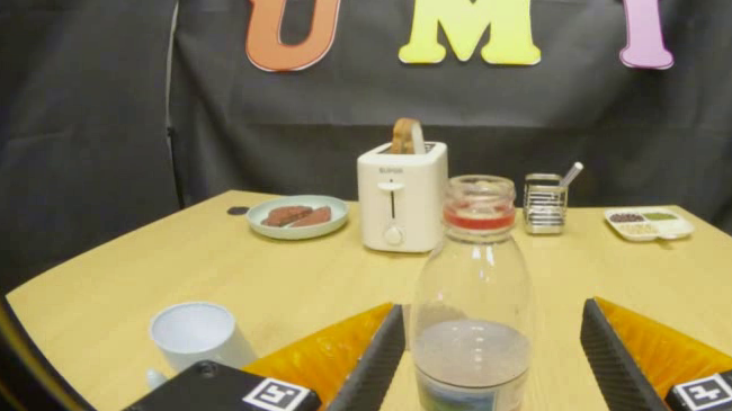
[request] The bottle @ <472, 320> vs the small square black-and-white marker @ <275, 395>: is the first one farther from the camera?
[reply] Yes.
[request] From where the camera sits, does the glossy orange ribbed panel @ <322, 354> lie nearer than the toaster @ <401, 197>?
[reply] Yes.
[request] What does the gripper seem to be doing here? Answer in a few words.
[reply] Reaching to grasp the clear bottle
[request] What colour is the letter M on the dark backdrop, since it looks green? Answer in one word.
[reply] Yellow
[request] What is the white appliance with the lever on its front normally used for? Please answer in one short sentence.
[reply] It is used for toasting slices of bread.
